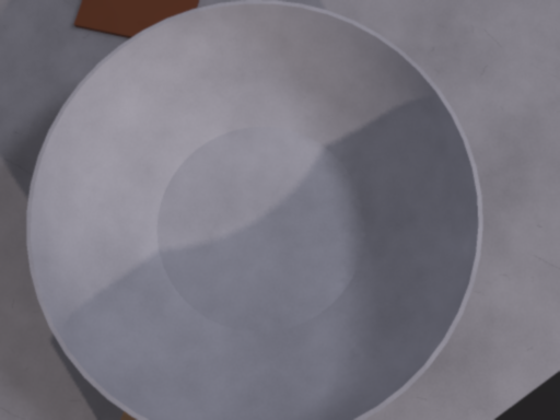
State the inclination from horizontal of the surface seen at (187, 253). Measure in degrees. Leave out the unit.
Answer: 0
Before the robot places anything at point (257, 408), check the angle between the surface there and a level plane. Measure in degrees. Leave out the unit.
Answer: 56
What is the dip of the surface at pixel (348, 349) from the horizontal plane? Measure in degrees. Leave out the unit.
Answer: 38
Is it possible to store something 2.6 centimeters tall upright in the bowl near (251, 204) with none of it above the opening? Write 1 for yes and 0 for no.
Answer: 1
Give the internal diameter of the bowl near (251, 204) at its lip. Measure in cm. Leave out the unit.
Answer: 20.6
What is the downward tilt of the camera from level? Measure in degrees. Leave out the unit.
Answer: 78
